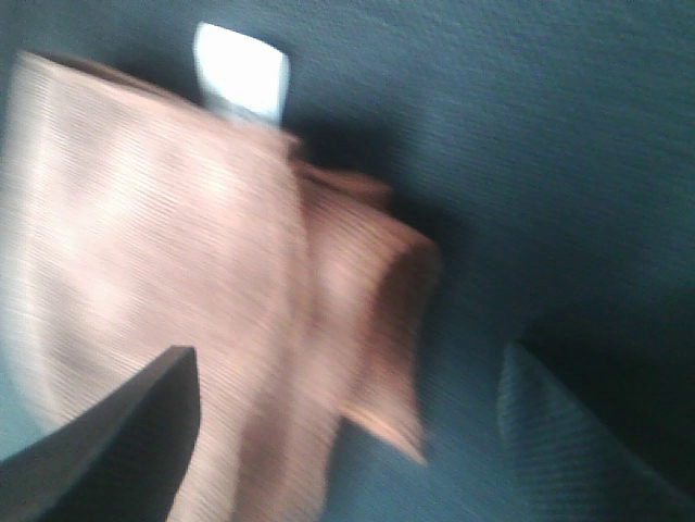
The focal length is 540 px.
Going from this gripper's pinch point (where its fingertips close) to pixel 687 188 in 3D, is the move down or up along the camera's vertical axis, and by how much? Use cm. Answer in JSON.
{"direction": "up", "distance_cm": 4.1}

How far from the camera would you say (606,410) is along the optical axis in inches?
3.43

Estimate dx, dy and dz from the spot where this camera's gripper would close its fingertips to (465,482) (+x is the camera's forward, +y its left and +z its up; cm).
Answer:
(1.1, -2.8, -2.6)

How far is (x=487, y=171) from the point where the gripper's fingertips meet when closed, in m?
0.055

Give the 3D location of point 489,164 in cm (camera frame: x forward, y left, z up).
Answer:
(11.7, -3.0, 1.7)

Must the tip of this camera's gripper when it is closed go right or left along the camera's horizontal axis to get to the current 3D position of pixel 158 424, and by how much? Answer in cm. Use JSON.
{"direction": "left", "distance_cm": 3.3}

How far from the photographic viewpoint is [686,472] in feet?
0.230

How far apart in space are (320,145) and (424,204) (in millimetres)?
34

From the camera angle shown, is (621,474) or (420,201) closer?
(621,474)

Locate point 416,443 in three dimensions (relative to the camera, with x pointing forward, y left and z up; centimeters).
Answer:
(13.6, -1.7, -5.0)

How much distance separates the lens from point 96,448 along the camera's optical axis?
0.253 feet

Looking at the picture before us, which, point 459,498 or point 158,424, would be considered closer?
point 158,424

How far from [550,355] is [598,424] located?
28 millimetres

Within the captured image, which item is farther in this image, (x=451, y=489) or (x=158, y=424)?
(x=451, y=489)

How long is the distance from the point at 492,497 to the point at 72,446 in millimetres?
94

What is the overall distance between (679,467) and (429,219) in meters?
0.070

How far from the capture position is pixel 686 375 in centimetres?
10.0

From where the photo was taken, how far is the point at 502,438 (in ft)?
0.408

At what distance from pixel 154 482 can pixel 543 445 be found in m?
0.069

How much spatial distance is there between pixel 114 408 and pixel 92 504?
0.019 m

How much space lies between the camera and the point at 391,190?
5.20 inches

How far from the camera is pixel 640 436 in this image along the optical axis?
0.080 m

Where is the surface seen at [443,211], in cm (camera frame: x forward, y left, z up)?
(12.5, -2.2, 0.7)

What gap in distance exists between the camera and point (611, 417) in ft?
0.280

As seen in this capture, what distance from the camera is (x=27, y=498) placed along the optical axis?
6.4 cm
